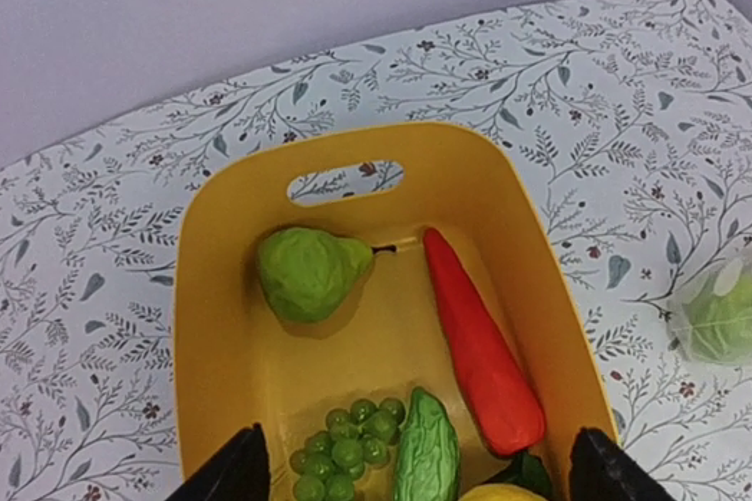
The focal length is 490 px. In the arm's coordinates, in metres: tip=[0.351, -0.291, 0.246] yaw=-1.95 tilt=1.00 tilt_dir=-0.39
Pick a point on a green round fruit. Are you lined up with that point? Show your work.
Green round fruit: pixel (310, 490)
Spot straight below the gripper: (416, 472)
Offset right in the picture: about -0.060 m
Offset up in the picture: about -0.014 m
Picture right, in the arm's axes = (cos(yaw), sin(yaw)) = (cos(-1.95), sin(-1.95)) = (-0.370, -0.929)
Picture up, in the arm's axes = (-sin(yaw), cos(yaw)) = (0.929, -0.370)
Move = offset right * picture right + offset up * picture up = -0.060 * (-0.370, -0.929) + (-0.014) * (0.929, -0.370) = (0.009, 0.061) m
Target = tip + move = (0.351, -0.291) + (0.009, 0.061) = (0.360, -0.230) m
Distance to move = sqrt(0.009^2 + 0.061^2) = 0.062 m
Lined up (within 0.02 m)? 0.062 >= 0.02, so no
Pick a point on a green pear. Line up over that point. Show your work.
Green pear: pixel (310, 267)
Spot straight below the gripper: (416, 472)
Offset right in the picture: about -0.068 m
Offset up in the picture: about 0.126 m
Picture right, in the arm's axes = (cos(yaw), sin(yaw)) = (cos(-1.95), sin(-1.95)) = (-0.370, -0.929)
Picture up, in the arm's axes = (-sin(yaw), cos(yaw)) = (0.929, -0.370)
Move = offset right * picture right + offset up * picture up = -0.068 * (-0.370, -0.929) + 0.126 * (0.929, -0.370) = (0.142, 0.017) m
Target = tip + move = (0.351, -0.291) + (0.142, 0.017) = (0.493, -0.274) m
Distance to move = sqrt(0.142^2 + 0.017^2) = 0.143 m
Lined up already (within 0.02 m)? 0.143 >= 0.02, so no
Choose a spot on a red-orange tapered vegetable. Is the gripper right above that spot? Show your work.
Red-orange tapered vegetable: pixel (504, 406)
Spot straight below the gripper: (416, 472)
Offset right in the picture: about 0.055 m
Offset up in the picture: about 0.040 m
Picture right, in the arm's axes = (cos(yaw), sin(yaw)) = (cos(-1.95), sin(-1.95)) = (-0.370, -0.929)
Picture up, in the arm's axes = (-sin(yaw), cos(yaw)) = (0.929, -0.370)
Move = offset right * picture right + offset up * picture up = 0.055 * (-0.370, -0.929) + 0.040 * (0.929, -0.370) = (0.017, -0.066) m
Target = tip + move = (0.351, -0.291) + (0.017, -0.066) = (0.368, -0.357) m
Distance to move = sqrt(0.017^2 + (-0.066)^2) = 0.068 m
Lined up (within 0.02 m)? 0.068 >= 0.02, so no
